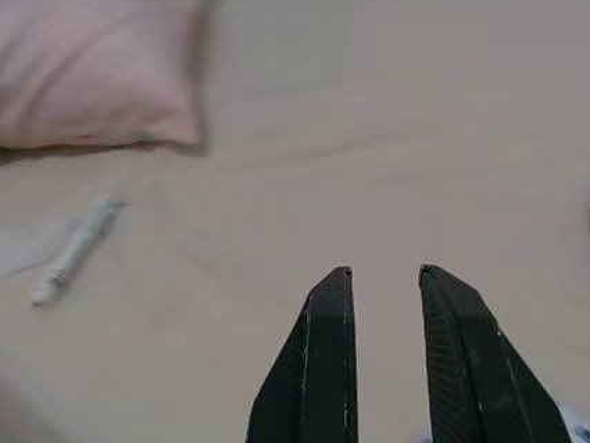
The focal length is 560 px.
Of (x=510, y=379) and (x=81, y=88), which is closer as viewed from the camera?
(x=510, y=379)

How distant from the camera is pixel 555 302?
0.445 metres

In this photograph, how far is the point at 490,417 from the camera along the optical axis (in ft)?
0.232

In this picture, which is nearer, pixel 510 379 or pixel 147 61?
pixel 510 379

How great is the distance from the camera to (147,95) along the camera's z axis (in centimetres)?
63.3

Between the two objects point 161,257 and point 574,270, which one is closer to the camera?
point 574,270

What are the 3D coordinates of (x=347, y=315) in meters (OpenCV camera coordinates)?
(0.008, 0.014, 0.086)

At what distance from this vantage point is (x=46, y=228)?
643 mm

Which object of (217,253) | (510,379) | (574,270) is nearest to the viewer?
(510,379)

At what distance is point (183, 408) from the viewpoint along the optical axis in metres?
0.454

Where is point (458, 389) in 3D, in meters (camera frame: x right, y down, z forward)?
(0.023, 0.023, 0.078)

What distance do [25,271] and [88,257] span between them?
67 millimetres

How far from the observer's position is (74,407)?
1.600ft

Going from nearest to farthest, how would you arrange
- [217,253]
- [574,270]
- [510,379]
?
[510,379] < [574,270] < [217,253]

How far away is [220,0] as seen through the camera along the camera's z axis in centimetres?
95.9

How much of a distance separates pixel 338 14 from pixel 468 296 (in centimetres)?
83.8

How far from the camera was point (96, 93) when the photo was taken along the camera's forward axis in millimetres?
641

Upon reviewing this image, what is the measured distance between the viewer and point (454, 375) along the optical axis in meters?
0.080

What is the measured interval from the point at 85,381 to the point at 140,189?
0.763 feet

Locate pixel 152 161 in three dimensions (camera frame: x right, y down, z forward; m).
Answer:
(-0.168, -0.071, 0.681)

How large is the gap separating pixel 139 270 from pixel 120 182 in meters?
0.144

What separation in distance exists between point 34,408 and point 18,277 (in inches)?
5.96
